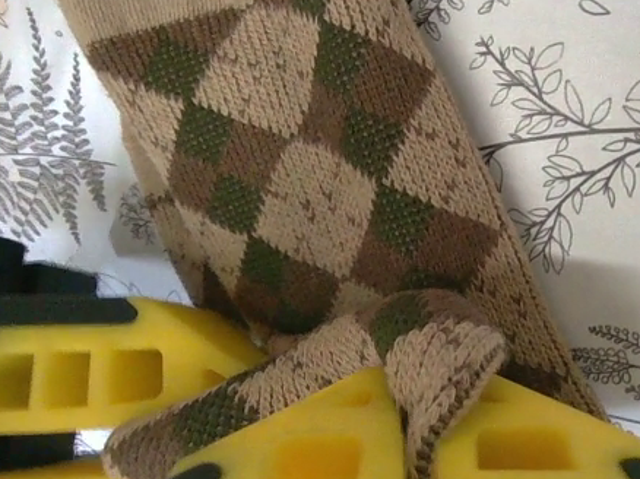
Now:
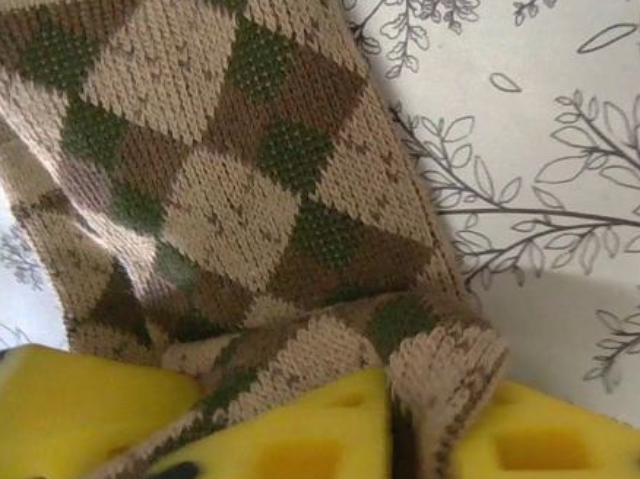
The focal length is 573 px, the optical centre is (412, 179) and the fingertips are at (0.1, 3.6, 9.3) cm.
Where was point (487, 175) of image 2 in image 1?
[577, 99]
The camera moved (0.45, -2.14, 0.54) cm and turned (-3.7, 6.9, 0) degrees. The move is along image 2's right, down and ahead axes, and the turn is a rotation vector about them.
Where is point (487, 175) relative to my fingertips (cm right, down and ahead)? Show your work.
Match in image 1: (577, 99)
Lens distortion: small
Without the rotation = (577, 99) rotated by (3.7, -6.9, 0) degrees = (506, 64)
Disparity in y = 64 - 175 = -111 px
Pixels from centre = 64 - 179 = -115 px
Depth = (focal length * move down - pixels from centre * move ahead) / disparity = (573 * (-2.14) - (-115) * 0.54) / (-111) = (-1226.22 - (-62.1)) / (-111) = -1164.12 / (-111) = 10.5 cm
Right of the camera = (x - centre x) * depth / focal length = (487 - 412) * 10.5 / 573 = 1.4 cm
Down from the camera = (y - centre y) * depth / focal length = (175 - 179) * 10.5 / 573 = -0.1 cm
From the fingertips = (right, down, depth) - fingertips = (1.4, -0.1, 10.5) - (0.1, 3.6, 9.3) = (1.3, -3.7, 1.2) cm
Between the fingers? no
